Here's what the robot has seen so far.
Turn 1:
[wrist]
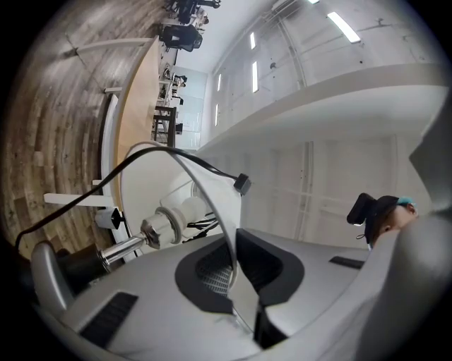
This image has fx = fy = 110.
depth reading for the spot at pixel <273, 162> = 3.05 meters
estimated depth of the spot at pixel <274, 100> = 2.89 meters
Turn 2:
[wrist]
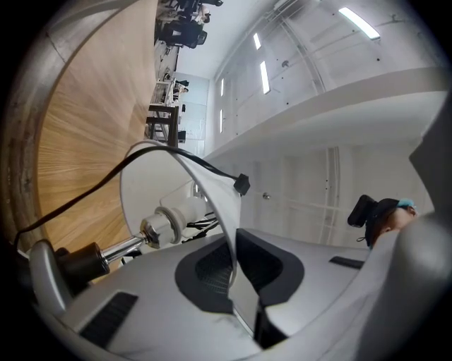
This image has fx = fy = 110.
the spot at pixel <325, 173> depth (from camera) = 1.78 meters
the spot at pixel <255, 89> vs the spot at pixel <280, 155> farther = The spot at pixel <255, 89>
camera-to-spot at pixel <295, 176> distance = 2.50 meters
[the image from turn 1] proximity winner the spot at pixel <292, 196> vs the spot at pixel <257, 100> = The spot at pixel <292, 196>
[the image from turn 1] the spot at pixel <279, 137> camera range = 2.07 meters
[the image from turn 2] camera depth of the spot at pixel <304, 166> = 2.24 meters
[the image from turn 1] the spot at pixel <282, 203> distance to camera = 2.83 meters
